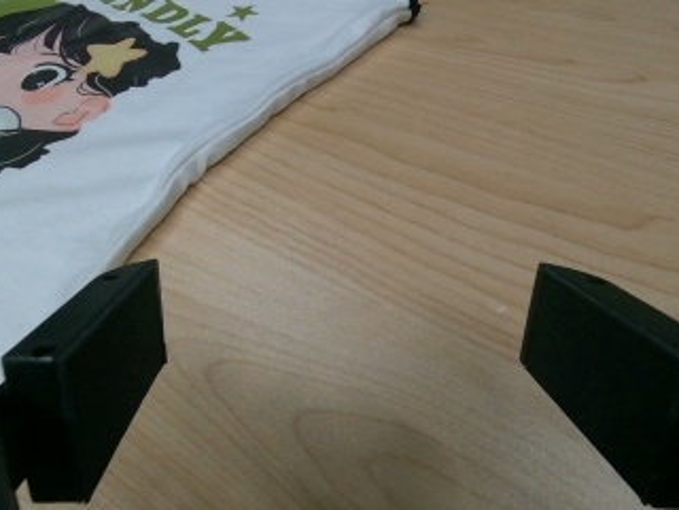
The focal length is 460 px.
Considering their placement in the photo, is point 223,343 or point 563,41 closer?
point 223,343

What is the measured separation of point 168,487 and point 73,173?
12.8cm

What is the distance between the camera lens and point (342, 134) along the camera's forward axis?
0.20 meters

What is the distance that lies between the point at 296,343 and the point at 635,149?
0.16m

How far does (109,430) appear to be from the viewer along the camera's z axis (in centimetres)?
7.1

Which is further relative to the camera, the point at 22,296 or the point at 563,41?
the point at 563,41

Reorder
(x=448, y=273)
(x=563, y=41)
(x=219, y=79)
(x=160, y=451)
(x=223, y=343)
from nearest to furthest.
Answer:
1. (x=160, y=451)
2. (x=223, y=343)
3. (x=448, y=273)
4. (x=219, y=79)
5. (x=563, y=41)

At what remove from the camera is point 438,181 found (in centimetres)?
18.4

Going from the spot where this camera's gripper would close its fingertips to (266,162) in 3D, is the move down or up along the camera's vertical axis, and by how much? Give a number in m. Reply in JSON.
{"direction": "up", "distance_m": 0.046}

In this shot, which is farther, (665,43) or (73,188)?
(665,43)

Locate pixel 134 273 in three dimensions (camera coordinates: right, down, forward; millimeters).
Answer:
(-40, 4, 87)

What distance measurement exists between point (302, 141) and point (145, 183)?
0.07 m

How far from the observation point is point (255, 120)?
0.20m

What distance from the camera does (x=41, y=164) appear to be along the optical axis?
0.583 feet

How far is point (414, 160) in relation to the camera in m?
0.19

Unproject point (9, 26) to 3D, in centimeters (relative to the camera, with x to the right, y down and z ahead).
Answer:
(-19.2, -13.3, 25.0)

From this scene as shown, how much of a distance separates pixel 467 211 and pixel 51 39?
0.24 m

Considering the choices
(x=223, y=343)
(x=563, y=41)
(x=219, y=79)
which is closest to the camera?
(x=223, y=343)

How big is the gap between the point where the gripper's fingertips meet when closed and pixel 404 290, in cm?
4.4

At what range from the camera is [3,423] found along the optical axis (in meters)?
0.06

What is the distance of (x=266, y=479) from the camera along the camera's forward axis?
0.11 meters

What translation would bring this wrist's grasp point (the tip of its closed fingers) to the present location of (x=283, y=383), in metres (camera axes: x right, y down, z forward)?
(-0.015, 0.028, 0.017)

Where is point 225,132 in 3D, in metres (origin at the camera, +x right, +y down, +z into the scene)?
(-0.048, -0.051, 0.189)

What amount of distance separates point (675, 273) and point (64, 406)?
179 mm

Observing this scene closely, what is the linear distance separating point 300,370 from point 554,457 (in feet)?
0.23

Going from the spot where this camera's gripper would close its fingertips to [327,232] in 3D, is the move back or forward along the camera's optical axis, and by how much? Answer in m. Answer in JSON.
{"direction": "forward", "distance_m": 0.052}

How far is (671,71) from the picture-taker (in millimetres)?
239
